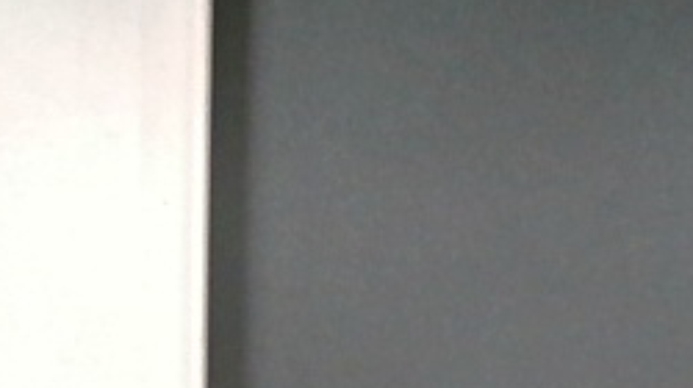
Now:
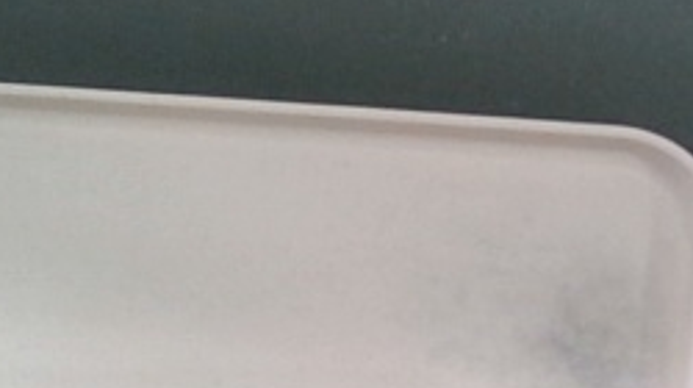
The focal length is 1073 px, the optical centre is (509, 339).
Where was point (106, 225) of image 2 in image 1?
out of view
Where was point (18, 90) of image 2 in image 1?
out of view
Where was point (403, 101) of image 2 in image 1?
out of view
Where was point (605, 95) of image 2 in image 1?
out of view
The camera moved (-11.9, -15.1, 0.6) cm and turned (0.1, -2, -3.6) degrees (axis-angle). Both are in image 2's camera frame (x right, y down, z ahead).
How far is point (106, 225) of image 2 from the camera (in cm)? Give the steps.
Same point in image 1: out of view, so can't triangulate
Depth ≈ 30.8 cm
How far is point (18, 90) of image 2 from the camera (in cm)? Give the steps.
Same point in image 1: out of view, so can't triangulate
Depth ≈ 30.7 cm
